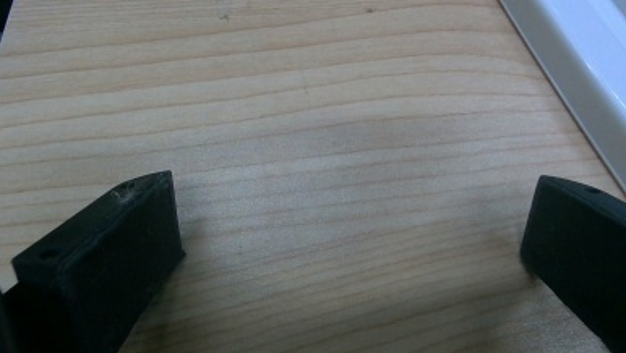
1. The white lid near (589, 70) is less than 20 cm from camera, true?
yes
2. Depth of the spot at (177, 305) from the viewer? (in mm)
Maybe 91 mm.
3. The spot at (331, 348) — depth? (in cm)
Roughly 8.6 cm from the viewpoint.
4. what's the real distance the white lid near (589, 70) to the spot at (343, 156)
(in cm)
About 8.6 cm apart.
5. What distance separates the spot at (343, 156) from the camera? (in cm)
It's 10.8 cm away.
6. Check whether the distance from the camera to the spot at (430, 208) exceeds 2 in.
yes
